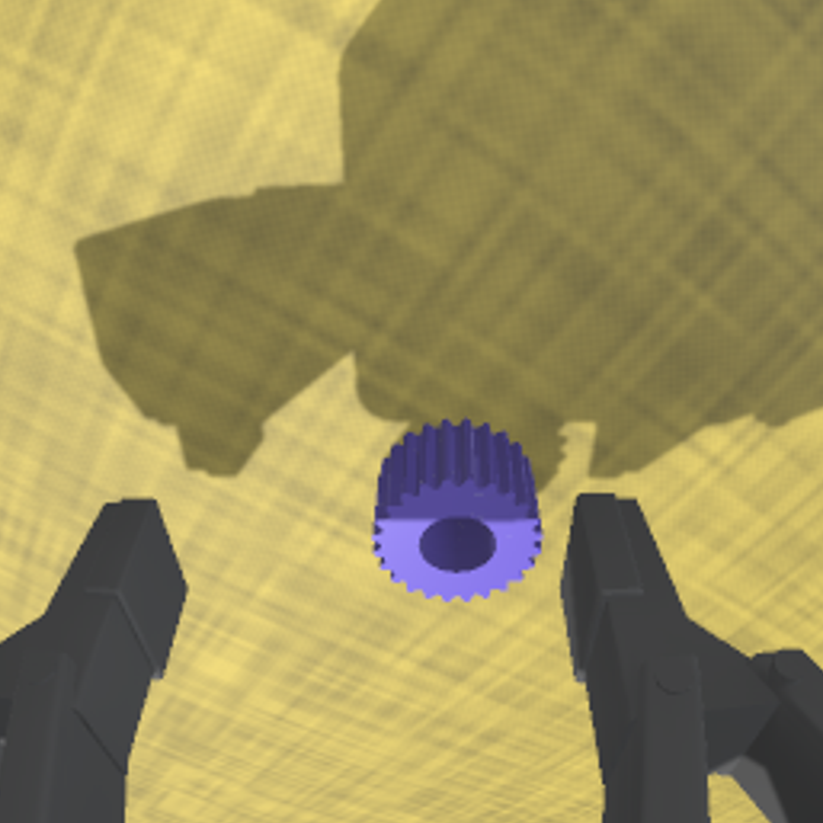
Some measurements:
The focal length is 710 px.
(1) In the left-right direction, how far is the gear from the fingers? Reply in plain English.
Solution: Compared with the fingertips, the gear sits off to the side by 1.2 cm to the right.
(2) Along the gripper's pointing direction, would the surface at (257, 373) lie beyond a 0.8 cm advance?
Solution: Yes.
(3) Could you tell me how far to the left or right the surface at (257, 373) is from the fingers? Reply in plain English.
Solution: The side-to-side move that centers the gripper on the surface at (257, 373) is 1.8 cm to the left.
